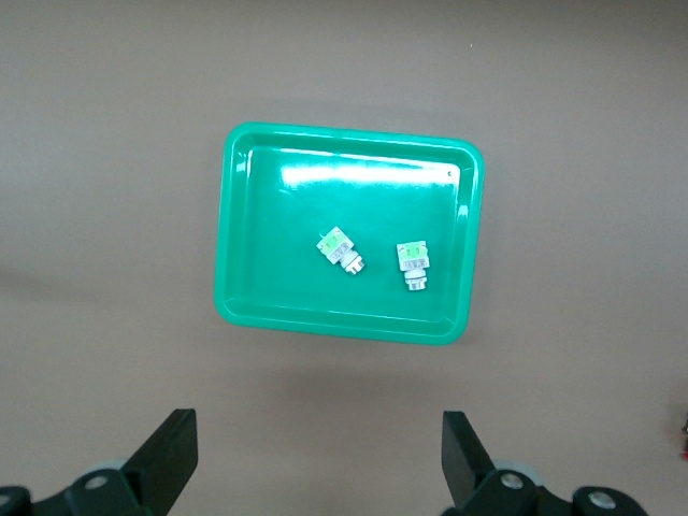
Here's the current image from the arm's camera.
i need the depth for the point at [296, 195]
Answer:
56.0 cm
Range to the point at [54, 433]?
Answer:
60.2 cm
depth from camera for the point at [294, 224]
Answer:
56.3 cm
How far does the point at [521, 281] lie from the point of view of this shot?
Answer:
55.5 cm
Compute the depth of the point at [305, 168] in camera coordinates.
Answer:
55.6 cm
